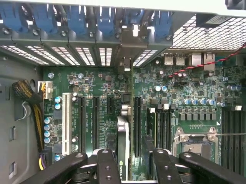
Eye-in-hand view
### Need to know if point (190,7) is further from the camera than point (166,135). Return a boolean.
False

### So how much further back is the processor socket at (196,142) than point (100,15), then? Tell me briefly.
The processor socket at (196,142) is farther from the camera than point (100,15) by 13.7 centimetres.

### Tell me the distance from the viewpoint to point (66,105). Tell me briefly.
The camera is separated from point (66,105) by 21.1 centimetres.

### In the actual world, the processor socket at (196,142) is how far from point (66,105)? Tell me briefly.
A straight line from the processor socket at (196,142) to point (66,105) would be 20.8 centimetres long.

### From where the camera sits, does point (80,139) lie nearer than point (130,53)? Return a boolean.
False

